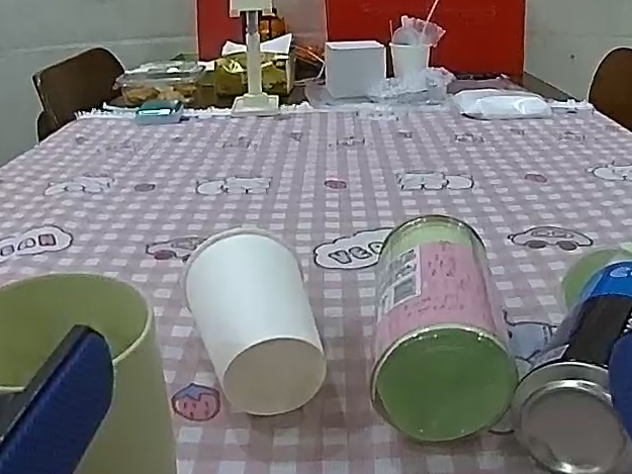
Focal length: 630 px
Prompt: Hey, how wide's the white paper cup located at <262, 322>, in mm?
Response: 58

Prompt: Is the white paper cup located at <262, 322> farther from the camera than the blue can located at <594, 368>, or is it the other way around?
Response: white paper cup

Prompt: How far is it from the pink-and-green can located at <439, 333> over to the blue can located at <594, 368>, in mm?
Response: 67

